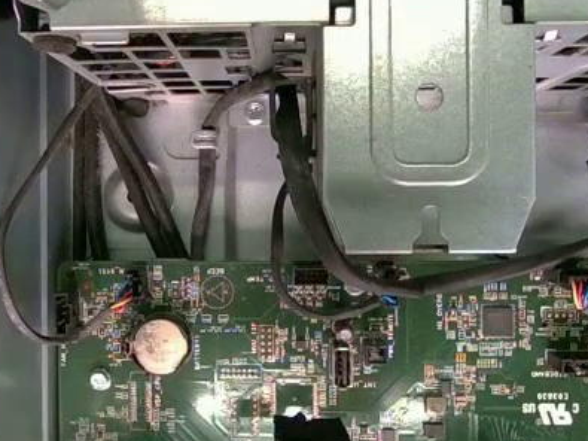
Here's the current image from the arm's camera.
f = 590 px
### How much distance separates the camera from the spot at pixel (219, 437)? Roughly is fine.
Around 22 centimetres

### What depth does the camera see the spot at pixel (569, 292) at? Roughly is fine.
Around 22 centimetres

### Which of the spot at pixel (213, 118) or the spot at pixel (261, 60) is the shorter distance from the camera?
The spot at pixel (261, 60)

